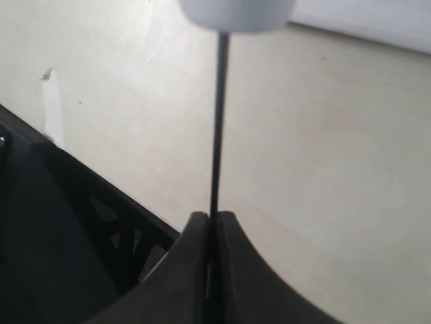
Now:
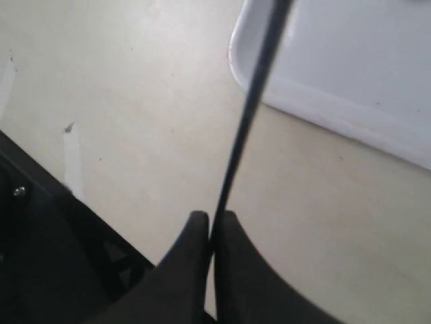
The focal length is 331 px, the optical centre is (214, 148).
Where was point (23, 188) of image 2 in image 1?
[2, 139]
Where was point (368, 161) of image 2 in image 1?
[352, 56]
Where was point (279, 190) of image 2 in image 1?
[264, 102]
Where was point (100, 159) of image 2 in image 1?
[80, 102]
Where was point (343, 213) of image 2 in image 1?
[330, 115]
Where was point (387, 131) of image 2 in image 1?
[370, 18]
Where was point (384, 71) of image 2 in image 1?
out of view
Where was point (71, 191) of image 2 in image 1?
[52, 140]
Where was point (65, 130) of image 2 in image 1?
[43, 77]
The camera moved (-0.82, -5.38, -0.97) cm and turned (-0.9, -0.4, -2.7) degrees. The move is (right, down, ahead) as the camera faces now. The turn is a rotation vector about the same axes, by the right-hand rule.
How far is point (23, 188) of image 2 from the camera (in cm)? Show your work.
In image 1: (2, 139)
Lens distortion: small
With the camera's turn undone = (2, 139) rotated by (0.9, 0.4, 2.7) degrees = (6, 124)
Shift in y = 124 - 188 = -64 px
Pixels from centre = 124 - 148 = -24 px
Depth = (focal length * move down - pixels from centre * move ahead) / shift = (331 * (-5.38) - (-24) * (-0.97)) / (-64) = (-1780.78 - 23.28) / (-64) = -1804.06 / (-64) = 28.2 cm
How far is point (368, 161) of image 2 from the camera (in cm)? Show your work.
In image 1: (352, 56)
Lens distortion: small
With the camera's turn undone = (352, 56) rotated by (0.9, 0.4, 2.7) degrees = (360, 57)
Shift in y = 57 - 161 = -104 px
Pixels from centre = 57 - 148 = -91 px
Depth = (focal length * move down - pixels from centre * move ahead) / shift = (331 * (-5.38) - (-91) * (-0.97)) / (-104) = (-1780.78 - 88.27) / (-104) = -1869.05 / (-104) = 18.0 cm
